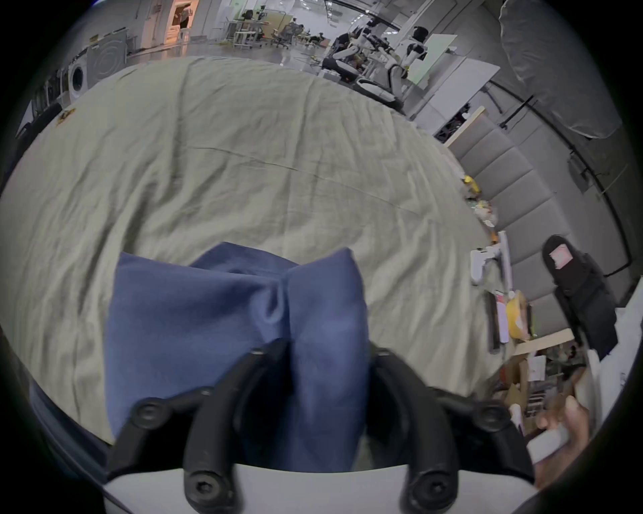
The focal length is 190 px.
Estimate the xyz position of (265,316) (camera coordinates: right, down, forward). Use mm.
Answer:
(-45, 46, 143)

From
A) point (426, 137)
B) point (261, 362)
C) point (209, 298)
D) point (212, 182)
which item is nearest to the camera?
point (261, 362)

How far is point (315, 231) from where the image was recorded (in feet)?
0.737

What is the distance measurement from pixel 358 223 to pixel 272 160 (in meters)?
0.153

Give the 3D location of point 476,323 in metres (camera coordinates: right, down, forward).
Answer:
(0.329, 0.140, 0.302)

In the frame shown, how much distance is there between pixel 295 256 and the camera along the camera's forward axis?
0.201 metres

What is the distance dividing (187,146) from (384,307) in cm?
34.6

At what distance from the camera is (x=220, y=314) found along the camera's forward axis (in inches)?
5.23

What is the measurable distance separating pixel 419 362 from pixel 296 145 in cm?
38.0

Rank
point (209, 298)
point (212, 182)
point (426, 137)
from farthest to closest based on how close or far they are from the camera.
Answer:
point (426, 137), point (212, 182), point (209, 298)

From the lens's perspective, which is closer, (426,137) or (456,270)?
(456,270)

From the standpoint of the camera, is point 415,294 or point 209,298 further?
point 415,294

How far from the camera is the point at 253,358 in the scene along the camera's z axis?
83 mm

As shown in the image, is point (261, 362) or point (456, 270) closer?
point (261, 362)

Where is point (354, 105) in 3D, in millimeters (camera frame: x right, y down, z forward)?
(113, -527, 514)

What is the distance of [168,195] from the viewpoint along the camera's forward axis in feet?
0.530

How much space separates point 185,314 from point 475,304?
0.496 m

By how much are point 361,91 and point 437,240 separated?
107.05 inches

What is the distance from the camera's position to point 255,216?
0.200 metres

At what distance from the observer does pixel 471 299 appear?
0.323m

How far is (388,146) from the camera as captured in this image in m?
0.441

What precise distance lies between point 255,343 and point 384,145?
0.518 m

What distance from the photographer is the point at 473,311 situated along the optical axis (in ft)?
1.025
